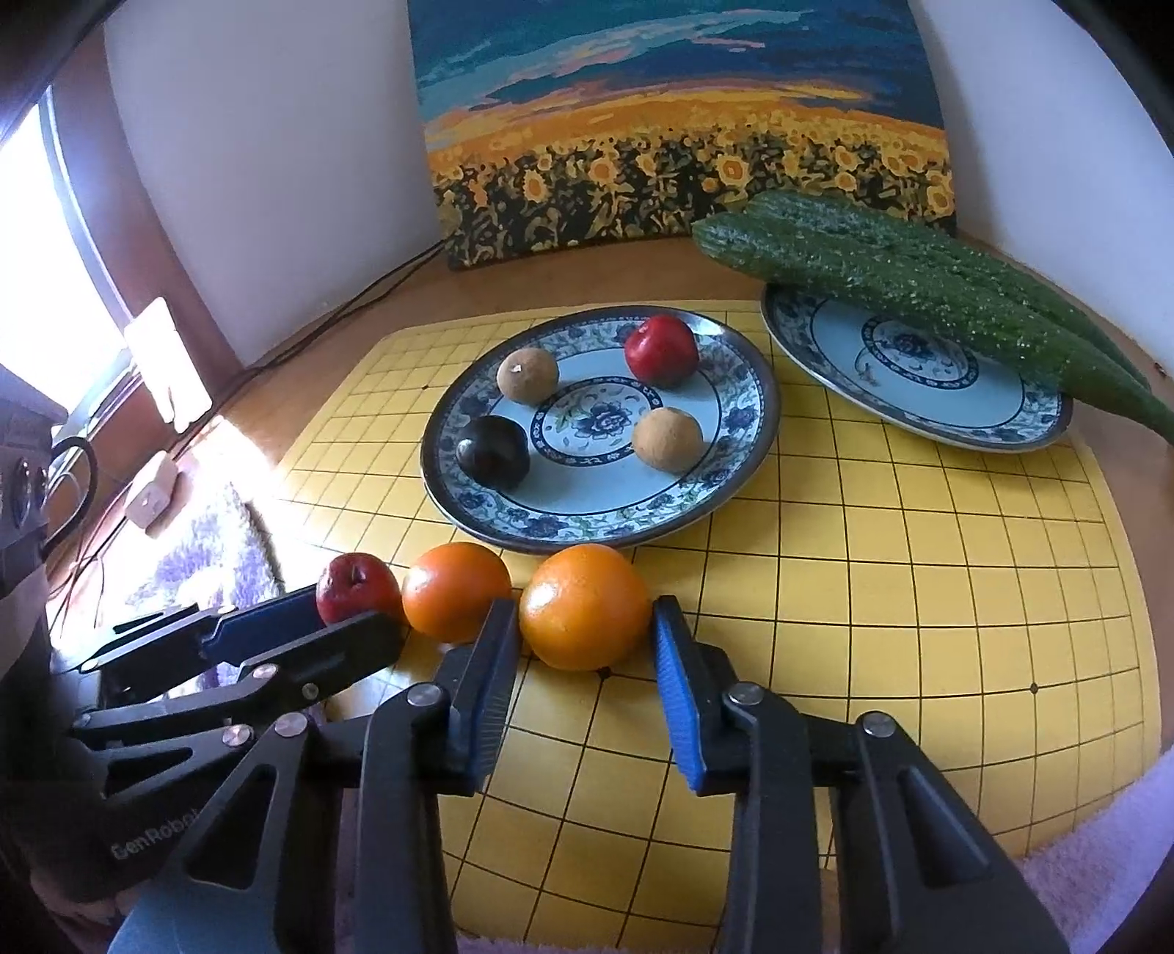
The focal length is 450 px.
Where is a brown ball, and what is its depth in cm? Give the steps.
Pixel: (666, 439)
Edge pixels: (637, 423), (702, 456)
Size in the image = sqrt((702 - 637)^2 + (456 - 423)^2) = 73 px
True size: about 2.4 cm
Distance from the camera = focal length * true size / size in the image = 450 * 2.4 / 73 = 14.8 cm
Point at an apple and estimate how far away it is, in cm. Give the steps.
Pixel: (662, 356)
Edge pixels: (640, 325), (684, 379)
Size in the image = sqrt((684 - 640)^2 + (379 - 325)^2) = 70 px
True size: about 2.9 cm
Distance from the camera = focal length * true size / size in the image = 450 * 2.9 / 70 = 18.6 cm
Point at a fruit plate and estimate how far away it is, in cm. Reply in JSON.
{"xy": [585, 488], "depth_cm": 16.3}
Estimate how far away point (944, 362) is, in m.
0.164
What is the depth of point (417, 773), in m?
0.058
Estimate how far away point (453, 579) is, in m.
0.120
